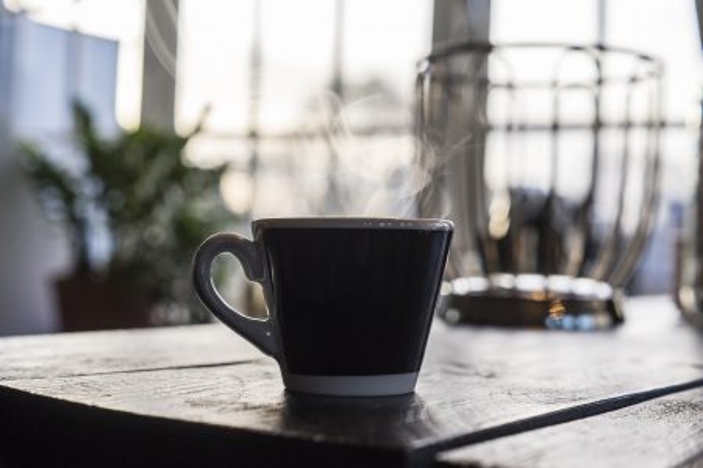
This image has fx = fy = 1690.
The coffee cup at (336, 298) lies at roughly 0.672 m from the camera.
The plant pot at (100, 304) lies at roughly 3.429 m from the camera.
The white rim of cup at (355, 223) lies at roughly 0.670 m from the camera.
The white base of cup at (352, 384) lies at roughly 0.674 m from the camera.
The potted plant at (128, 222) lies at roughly 3.542 m from the camera.
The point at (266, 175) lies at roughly 4.241 m from the camera.
